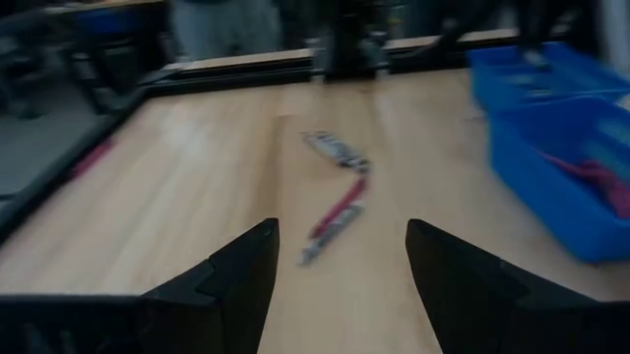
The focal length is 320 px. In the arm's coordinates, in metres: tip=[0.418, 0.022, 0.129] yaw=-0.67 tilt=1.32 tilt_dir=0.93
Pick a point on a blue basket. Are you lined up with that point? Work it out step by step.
Blue basket: at (576, 128)
Spot straight below the gripper: below the picture
Error right in the picture ≈ 0.237 m
Error up in the picture ≈ 0.208 m
Picture right, in the arm's axes = (cos(yaw), sin(yaw)) = (cos(-0.67), sin(-0.67)) = (0.784, -0.621)
Picture up, in the arm's axes = (-sin(yaw), cos(yaw)) = (0.621, 0.784)
Move = error right × picture right + error up × picture up = 0.237 × (0.784, -0.621) + 0.208 × (0.621, 0.784) = (0.315, 0.016) m
Target = tip + move = (0.418, 0.022) + (0.315, 0.016) = (0.733, 0.038) m
Distance to move = √(0.315² + 0.016²) = 0.315 m
Lined up (within 0.02 m)? 0.315 ≥ 0.02, so no
